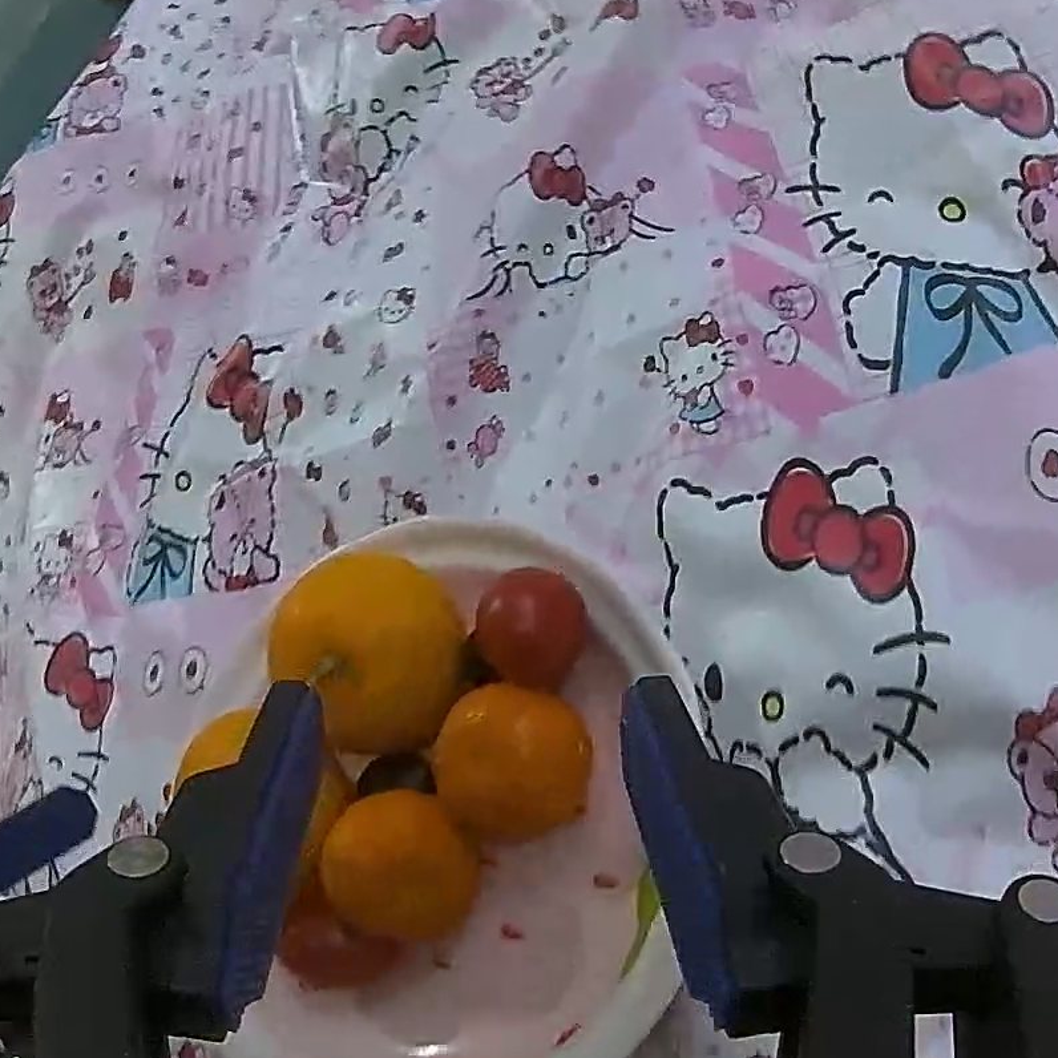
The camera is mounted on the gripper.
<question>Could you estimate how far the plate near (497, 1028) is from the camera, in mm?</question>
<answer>197</answer>
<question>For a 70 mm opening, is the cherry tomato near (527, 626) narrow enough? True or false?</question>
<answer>true</answer>
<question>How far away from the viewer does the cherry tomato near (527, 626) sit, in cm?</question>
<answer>21.3</answer>
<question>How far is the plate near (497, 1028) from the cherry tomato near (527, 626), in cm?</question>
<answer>11.7</answer>
